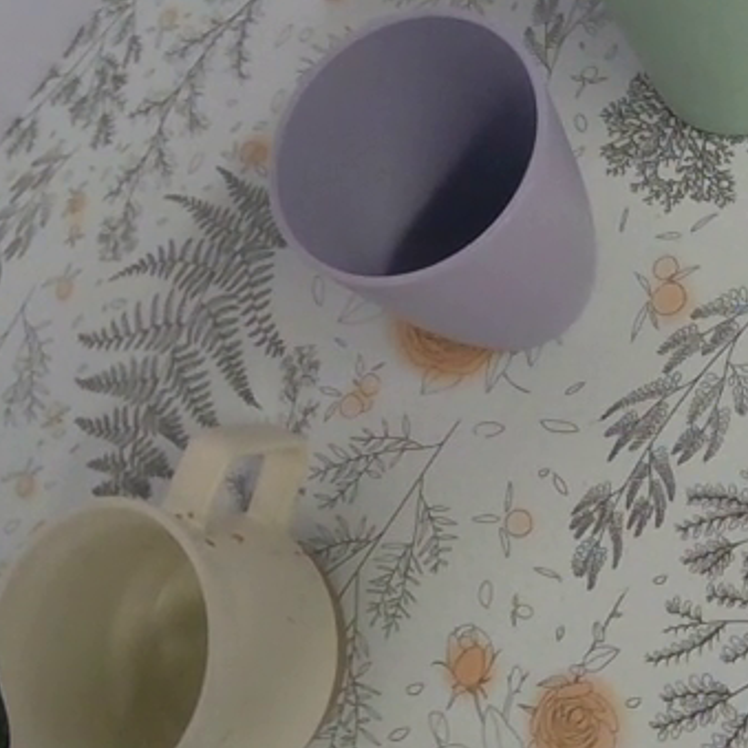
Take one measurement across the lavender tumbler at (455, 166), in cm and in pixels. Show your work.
Actual span ≈ 7.5 cm
Opposite edges: (385, 307), (517, 43)
Apparent span = √((517 − 385)² + (307 − 43)²) = 295 px
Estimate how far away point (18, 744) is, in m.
0.282
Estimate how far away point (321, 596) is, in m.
0.311
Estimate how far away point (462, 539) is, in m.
0.323
